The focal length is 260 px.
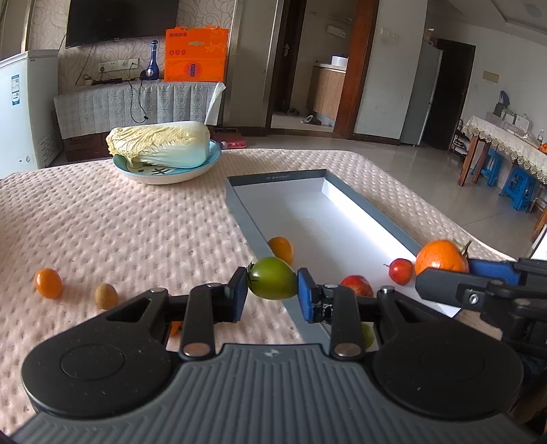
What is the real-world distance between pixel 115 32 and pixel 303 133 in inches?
81.63

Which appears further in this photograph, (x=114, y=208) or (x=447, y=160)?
(x=447, y=160)

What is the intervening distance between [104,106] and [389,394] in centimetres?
185.1

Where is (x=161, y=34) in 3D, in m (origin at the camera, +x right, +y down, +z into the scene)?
(-0.831, -1.342, 1.420)

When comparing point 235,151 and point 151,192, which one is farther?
point 235,151

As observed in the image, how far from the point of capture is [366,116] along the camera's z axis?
256.7 centimetres

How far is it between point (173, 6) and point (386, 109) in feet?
8.053

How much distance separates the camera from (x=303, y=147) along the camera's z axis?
7.268ft

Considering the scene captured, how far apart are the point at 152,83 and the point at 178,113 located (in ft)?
0.938

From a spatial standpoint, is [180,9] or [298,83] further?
[298,83]

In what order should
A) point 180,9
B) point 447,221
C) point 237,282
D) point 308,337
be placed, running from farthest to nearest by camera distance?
point 180,9, point 447,221, point 308,337, point 237,282

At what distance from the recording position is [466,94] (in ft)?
9.492

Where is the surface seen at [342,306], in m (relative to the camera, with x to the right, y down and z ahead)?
(0.026, 0.034, 0.086)

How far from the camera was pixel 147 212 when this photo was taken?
1.061 feet

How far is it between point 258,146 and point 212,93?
65.6 cm

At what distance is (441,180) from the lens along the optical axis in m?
2.211

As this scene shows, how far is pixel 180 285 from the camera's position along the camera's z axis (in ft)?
0.770

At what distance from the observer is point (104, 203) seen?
324mm

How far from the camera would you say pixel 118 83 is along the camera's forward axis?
1.380 m

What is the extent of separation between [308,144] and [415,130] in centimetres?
183.1

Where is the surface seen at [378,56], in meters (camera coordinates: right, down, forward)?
(1.120, -1.663, 2.151)

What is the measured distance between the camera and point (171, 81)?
1426 millimetres

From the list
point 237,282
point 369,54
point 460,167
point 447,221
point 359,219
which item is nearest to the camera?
point 237,282
